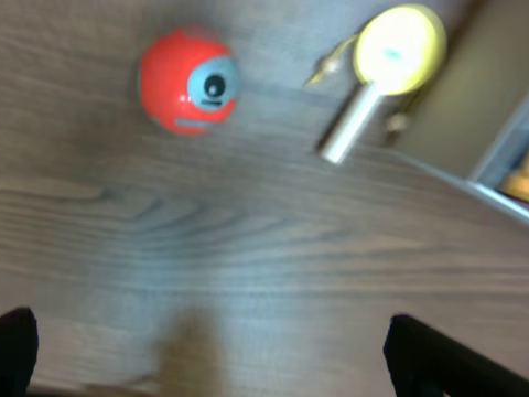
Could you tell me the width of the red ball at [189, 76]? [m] Something like 0.053 m.
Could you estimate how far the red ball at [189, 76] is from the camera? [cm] Looks like 17.9 cm.
